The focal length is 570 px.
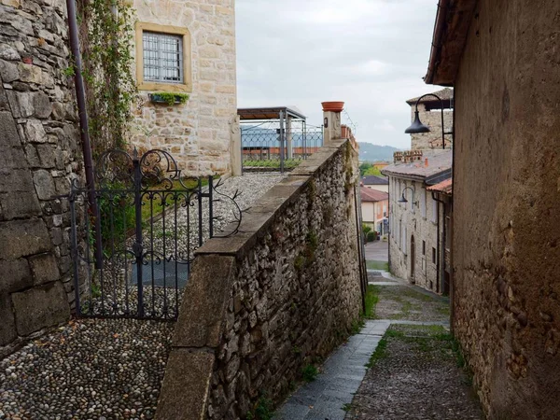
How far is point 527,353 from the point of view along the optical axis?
12.1ft

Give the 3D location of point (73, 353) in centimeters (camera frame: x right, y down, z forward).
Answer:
(-160, 111, 443)

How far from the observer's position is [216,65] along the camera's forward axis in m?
11.0

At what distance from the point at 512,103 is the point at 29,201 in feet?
12.6

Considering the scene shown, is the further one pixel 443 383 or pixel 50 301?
pixel 443 383

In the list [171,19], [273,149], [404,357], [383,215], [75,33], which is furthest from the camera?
[383,215]

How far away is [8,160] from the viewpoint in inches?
181

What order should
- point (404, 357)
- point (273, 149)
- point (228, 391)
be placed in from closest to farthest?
1. point (228, 391)
2. point (404, 357)
3. point (273, 149)

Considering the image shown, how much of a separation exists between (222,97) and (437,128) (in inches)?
913

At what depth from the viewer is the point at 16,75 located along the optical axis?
4.71 m

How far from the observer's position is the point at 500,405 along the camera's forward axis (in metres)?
4.32

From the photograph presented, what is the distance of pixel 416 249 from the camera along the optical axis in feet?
66.6

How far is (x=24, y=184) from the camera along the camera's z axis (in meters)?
4.72

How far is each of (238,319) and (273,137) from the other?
26.6 ft

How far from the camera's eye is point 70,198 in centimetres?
511

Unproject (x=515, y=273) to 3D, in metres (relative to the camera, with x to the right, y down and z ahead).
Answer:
(1.62, 0.44, 3.94)

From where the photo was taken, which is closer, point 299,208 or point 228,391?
point 228,391

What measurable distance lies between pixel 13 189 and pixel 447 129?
96.7 feet

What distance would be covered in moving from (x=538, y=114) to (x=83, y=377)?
3.53 metres

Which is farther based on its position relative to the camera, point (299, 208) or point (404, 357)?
point (404, 357)

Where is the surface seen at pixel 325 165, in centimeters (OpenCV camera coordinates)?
(63, -61, 795)

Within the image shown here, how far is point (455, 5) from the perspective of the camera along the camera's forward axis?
5.57m

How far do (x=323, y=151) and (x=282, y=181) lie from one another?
7.57 ft
